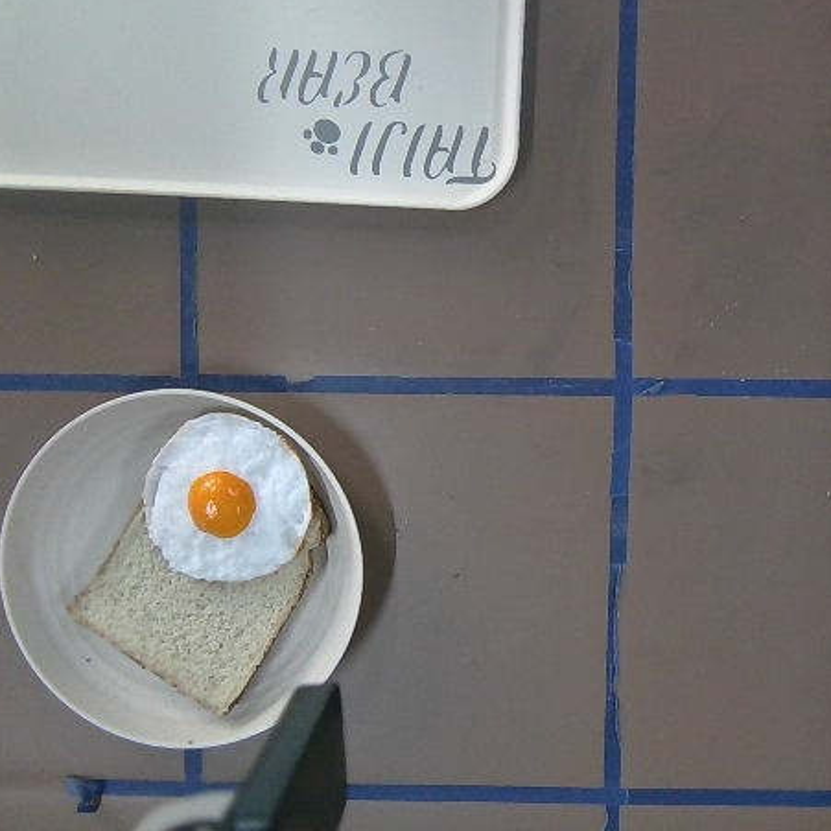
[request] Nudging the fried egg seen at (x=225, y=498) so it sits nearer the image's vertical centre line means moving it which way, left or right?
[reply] Right.
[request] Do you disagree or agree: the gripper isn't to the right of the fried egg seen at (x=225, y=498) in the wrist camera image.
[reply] Disagree.
